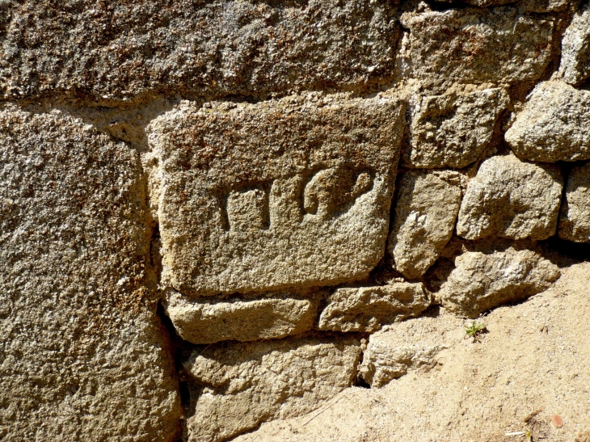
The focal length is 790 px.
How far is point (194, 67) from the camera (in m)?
1.156
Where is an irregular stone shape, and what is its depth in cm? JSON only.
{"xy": [275, 191], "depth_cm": 123.1}
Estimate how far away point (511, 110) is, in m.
1.251
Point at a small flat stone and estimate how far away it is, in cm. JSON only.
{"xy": [241, 317], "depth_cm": 132.0}
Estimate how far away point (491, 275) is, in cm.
135.0
